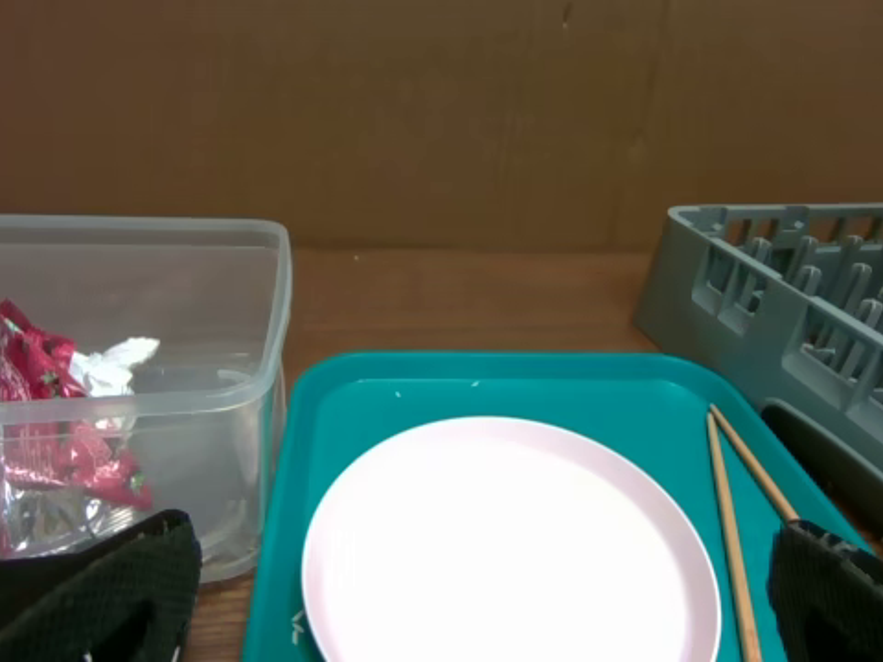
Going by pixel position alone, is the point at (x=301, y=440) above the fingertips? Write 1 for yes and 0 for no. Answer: 1
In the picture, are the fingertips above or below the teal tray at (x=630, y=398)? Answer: Below
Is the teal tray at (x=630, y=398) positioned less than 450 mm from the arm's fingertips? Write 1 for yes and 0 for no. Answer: 1
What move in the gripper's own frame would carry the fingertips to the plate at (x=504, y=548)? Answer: Right 9 mm, down 151 mm, forward 145 mm
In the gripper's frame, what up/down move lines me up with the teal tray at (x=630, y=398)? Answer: Down 155 mm
